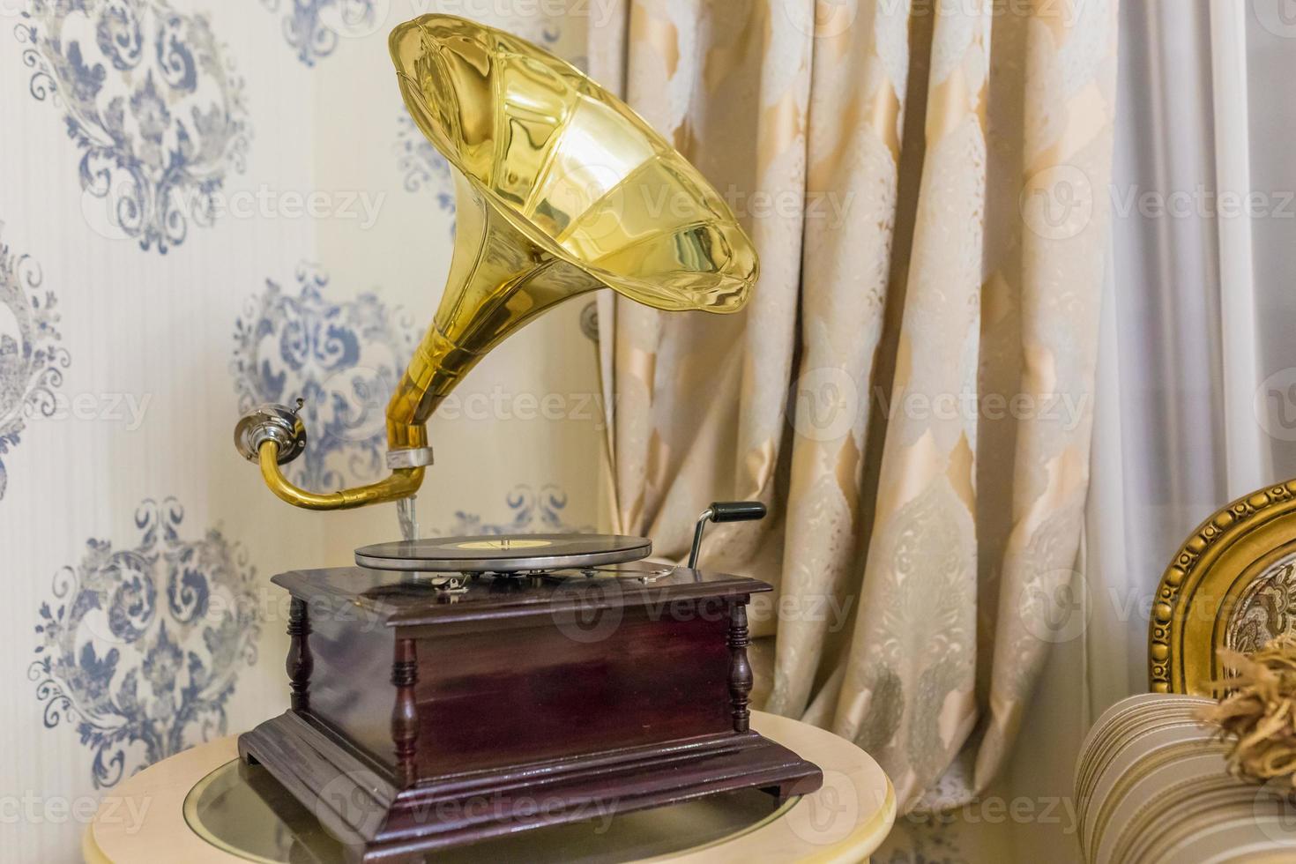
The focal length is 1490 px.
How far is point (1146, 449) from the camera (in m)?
1.635
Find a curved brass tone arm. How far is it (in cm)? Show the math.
Pixel: (336, 499)
Edges: (261, 474), (418, 490)
Span in the image = sqrt((418 - 261)^2 + (490 - 474)^2) = 158 px
True span: about 15.7 cm
Depth = focal length * true span / span in the image = 1490 * 15.7 / 158 = 148.1 cm
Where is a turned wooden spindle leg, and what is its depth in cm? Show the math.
Pixel: (405, 710)
Edges: (405, 639), (405, 785)
Span in the image = 785 - 639 = 146 px
True span: about 11.7 cm
Depth = focal length * true span / span in the image = 1490 * 11.7 / 146 = 119.4 cm
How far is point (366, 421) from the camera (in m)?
1.887
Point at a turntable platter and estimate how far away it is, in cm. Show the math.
Pixel: (506, 552)
Edges: (355, 557), (651, 547)
Span in the image = sqrt((651 - 355)^2 + (557 - 547)^2) = 296 px
True span: about 25.9 cm
Depth = focal length * true span / span in the image = 1490 * 25.9 / 296 = 130.4 cm
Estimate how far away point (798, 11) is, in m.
1.680
